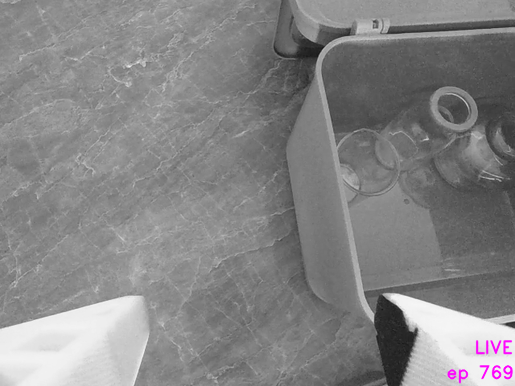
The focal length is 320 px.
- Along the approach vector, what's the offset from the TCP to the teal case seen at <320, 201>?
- The teal case seen at <320, 201> is 10.0 centimetres ahead.
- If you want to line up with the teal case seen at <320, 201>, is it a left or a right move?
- The teal case seen at <320, 201>? right.
